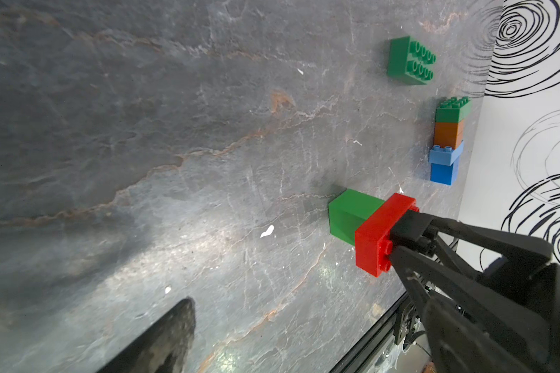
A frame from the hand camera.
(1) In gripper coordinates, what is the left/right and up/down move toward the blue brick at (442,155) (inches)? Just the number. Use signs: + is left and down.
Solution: (-8.1, 2.0)
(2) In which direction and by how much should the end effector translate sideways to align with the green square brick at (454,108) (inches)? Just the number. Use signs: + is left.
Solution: -8.4
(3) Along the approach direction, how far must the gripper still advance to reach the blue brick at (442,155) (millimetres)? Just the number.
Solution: 271
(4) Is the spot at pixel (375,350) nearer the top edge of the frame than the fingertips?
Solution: nope
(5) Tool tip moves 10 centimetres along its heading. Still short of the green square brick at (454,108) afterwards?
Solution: yep
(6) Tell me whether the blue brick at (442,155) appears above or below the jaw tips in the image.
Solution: above
